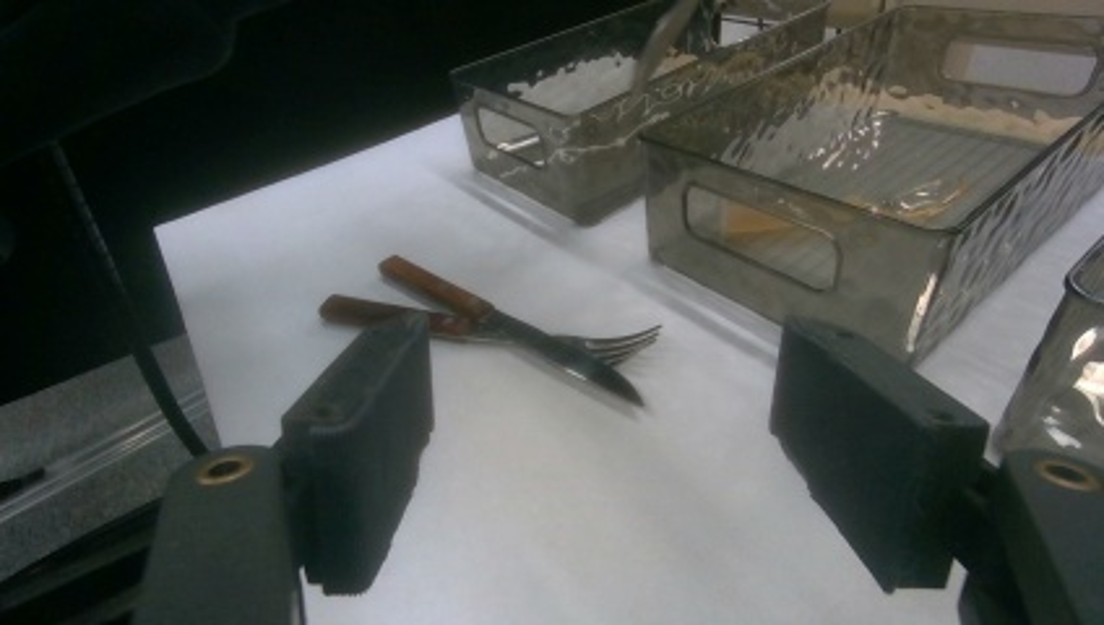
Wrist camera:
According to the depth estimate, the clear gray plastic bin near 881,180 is 36.1cm from the camera.
